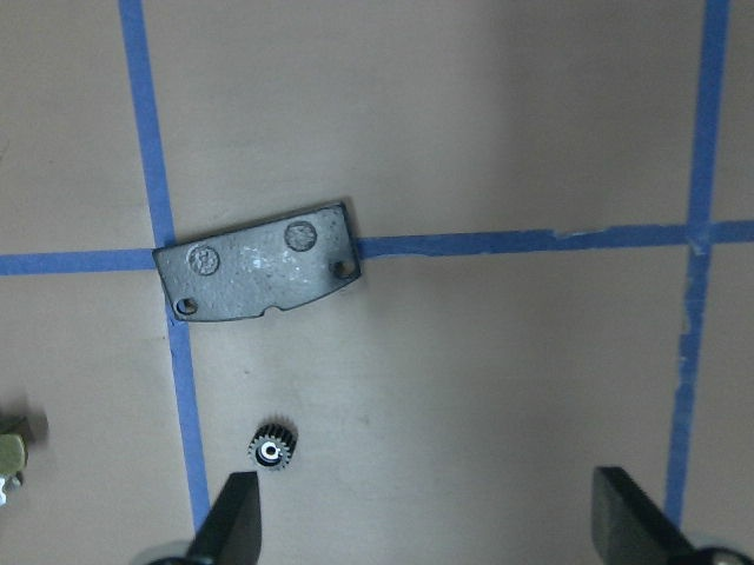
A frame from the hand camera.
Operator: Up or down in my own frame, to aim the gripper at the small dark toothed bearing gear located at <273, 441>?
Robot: It's down.
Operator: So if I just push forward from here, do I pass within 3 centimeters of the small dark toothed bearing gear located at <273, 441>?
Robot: No
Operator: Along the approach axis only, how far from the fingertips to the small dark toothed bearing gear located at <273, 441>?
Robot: About 0.102 meters, forward only.
